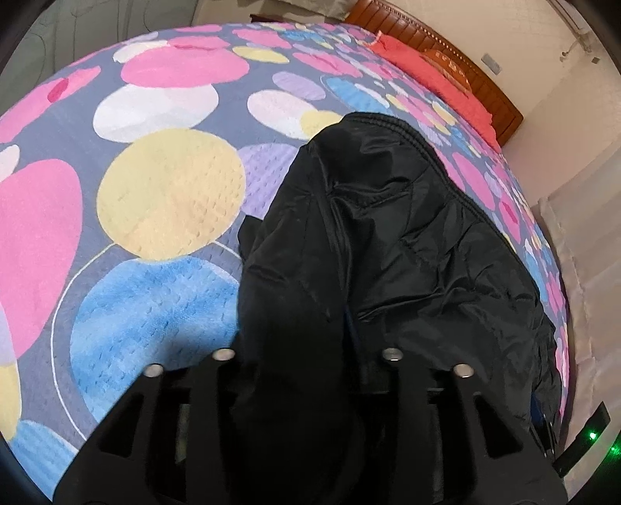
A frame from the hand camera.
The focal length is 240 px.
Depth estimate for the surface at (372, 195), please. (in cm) 13.9
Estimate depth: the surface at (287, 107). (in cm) 22.1
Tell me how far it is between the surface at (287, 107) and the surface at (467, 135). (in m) 0.799
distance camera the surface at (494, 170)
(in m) 0.633
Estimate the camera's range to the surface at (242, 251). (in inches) 5.1
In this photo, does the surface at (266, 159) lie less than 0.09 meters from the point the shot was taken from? No.
